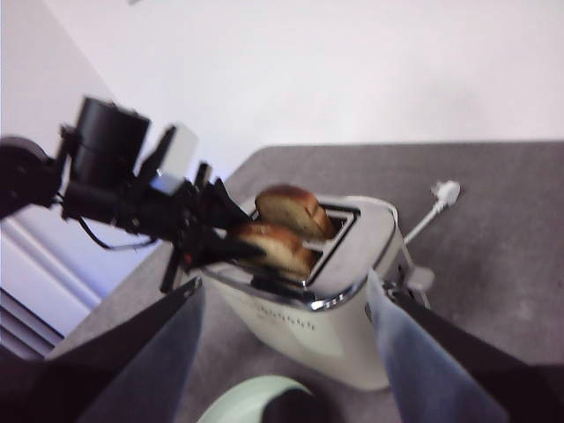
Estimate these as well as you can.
Going 10 cm along the direction the fingers point: short of the toaster near column 308, row 335 still? Answer in JSON. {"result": true}
Exercise: find the lateral displacement from the fingertips to the toaster near column 308, row 335. In centimetres, please. Answer in JSON. Positive means right. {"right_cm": 2.1}
In the wrist-mounted camera's picture, how far above or below the tool's aim does the toaster near column 308, row 335 appear? In centimetres, please. Answer in JSON. Use signs: + is up. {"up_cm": -20.5}
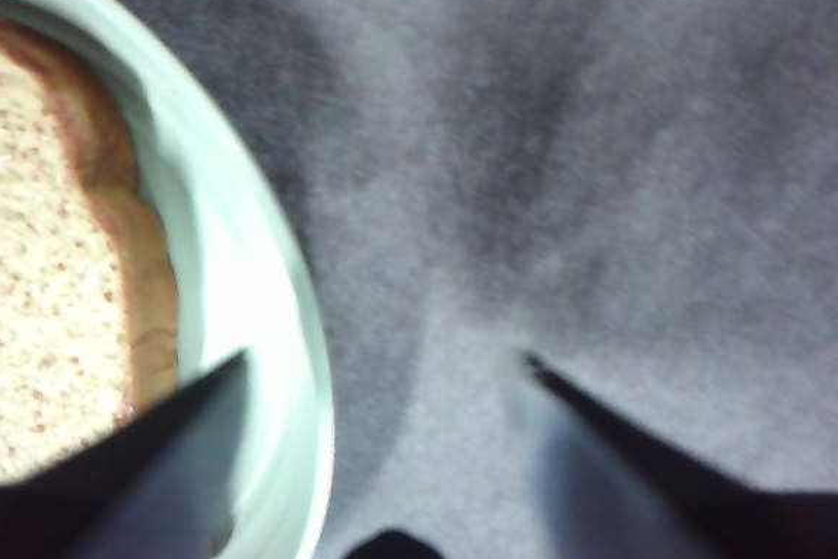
Exercise: find the lateral displacement from the fingertips to the plate near column 269, row 311. In centimetres, please. Answer in JSON. Count right as positive. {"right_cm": -2.7}
In the wrist-mounted camera's picture, how far above or below the tool's aim does the bread near column 6, row 267 appear? In centimetres, please. Answer in JSON. Use signs: + is up. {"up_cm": 1.1}
